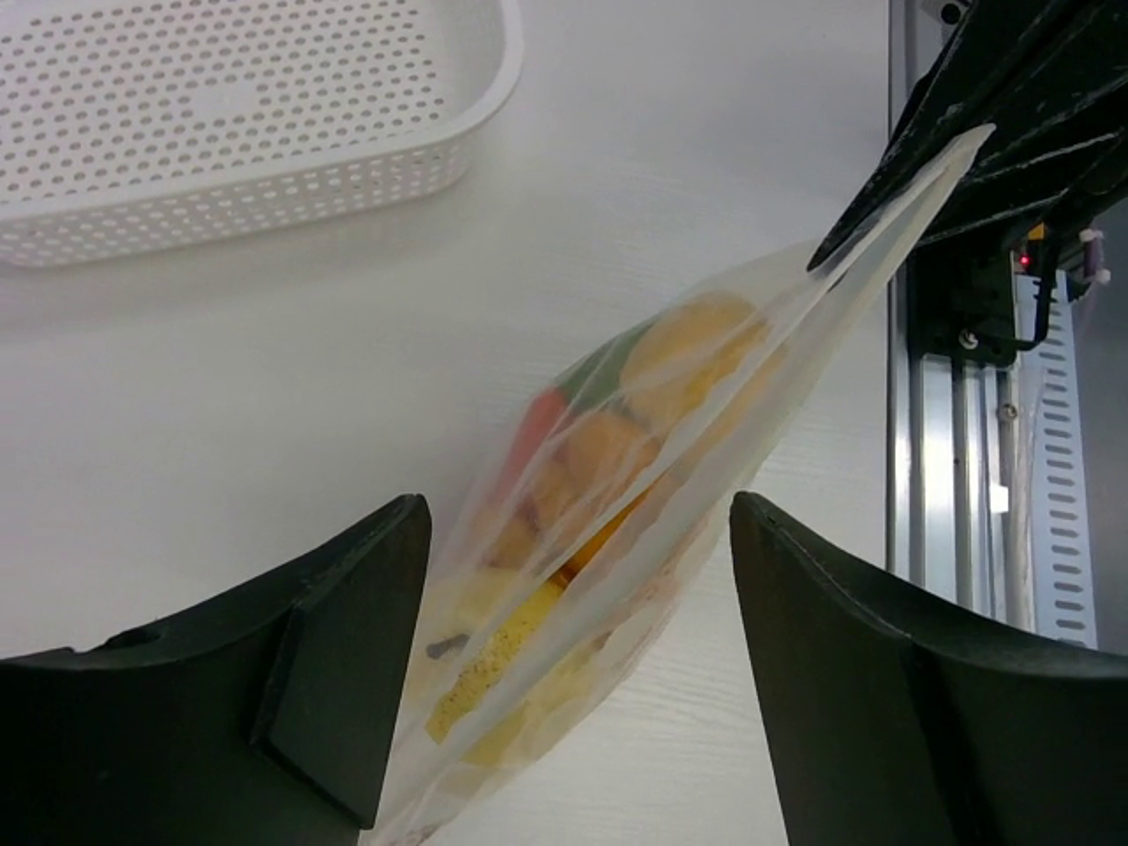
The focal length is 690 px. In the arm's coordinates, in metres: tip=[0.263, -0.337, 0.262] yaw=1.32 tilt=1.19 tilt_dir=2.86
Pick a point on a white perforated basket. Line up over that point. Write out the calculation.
White perforated basket: pixel (166, 122)
Where the gripper would land: (544, 595)
Gap right in the picture ≈ -0.241 m
Gap up in the picture ≈ 0.279 m
Picture right, in the arm's axes = (cos(yaw), sin(yaw)) = (cos(1.32), sin(1.32)) = (0.248, 0.969)
Picture up, in the arm's axes = (-sin(yaw), cos(yaw)) = (-0.969, 0.248)
Move = gap right × picture right + gap up × picture up = -0.241 × (0.248, 0.969) + 0.279 × (-0.969, 0.248) = (-0.330, -0.164) m
Target = tip + move = (0.263, -0.337) + (-0.330, -0.164) = (-0.067, -0.501) m
Length of the move = √((-0.330)² + (-0.164)²) = 0.369 m
Lined up to begin with (within 0.02 m)? 0.369 ≥ 0.02, so no
